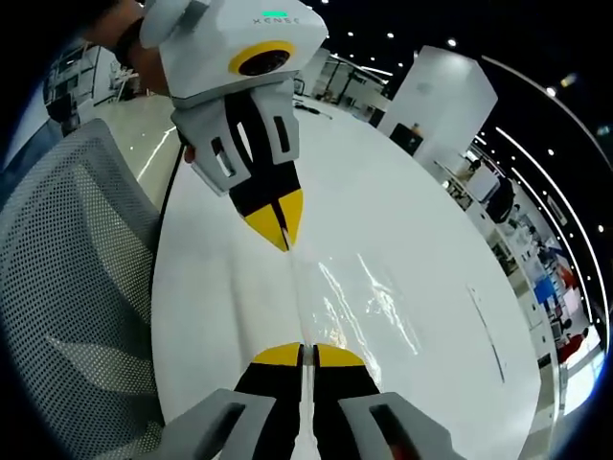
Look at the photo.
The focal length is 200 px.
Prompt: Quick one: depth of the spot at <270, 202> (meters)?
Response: about 0.156 meters

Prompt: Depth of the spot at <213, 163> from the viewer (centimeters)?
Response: about 12.1 centimeters

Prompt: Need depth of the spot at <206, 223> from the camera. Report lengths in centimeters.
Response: about 23.6 centimeters

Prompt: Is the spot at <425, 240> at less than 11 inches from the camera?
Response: no

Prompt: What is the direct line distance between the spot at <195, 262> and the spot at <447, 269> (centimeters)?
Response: about 48.6 centimeters

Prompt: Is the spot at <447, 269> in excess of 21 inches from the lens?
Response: no

